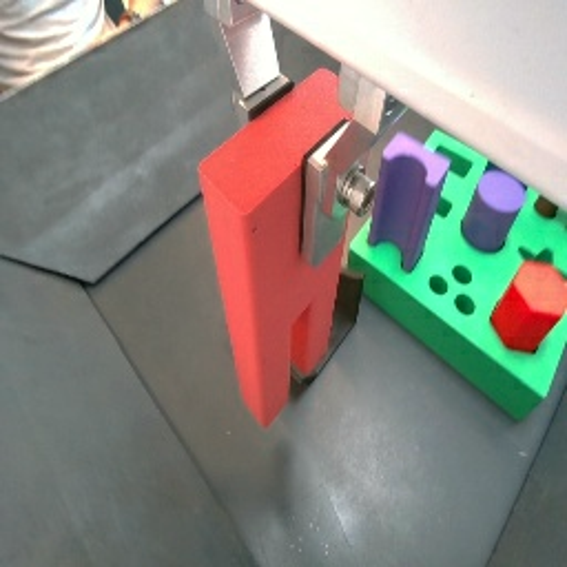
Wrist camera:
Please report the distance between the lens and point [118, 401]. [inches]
14.4 inches.

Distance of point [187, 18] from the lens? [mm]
549 millimetres.

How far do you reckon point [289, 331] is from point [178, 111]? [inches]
17.9 inches.

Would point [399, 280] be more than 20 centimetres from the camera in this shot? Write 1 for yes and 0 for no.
1

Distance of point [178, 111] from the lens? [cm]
53.9 centimetres.

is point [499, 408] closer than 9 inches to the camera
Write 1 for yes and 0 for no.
0

